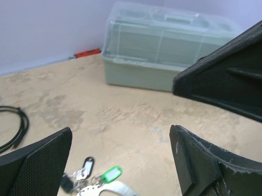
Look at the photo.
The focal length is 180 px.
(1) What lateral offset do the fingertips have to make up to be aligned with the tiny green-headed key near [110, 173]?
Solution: left: 0.038 m
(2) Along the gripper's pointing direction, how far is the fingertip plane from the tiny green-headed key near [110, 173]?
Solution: 0.051 m
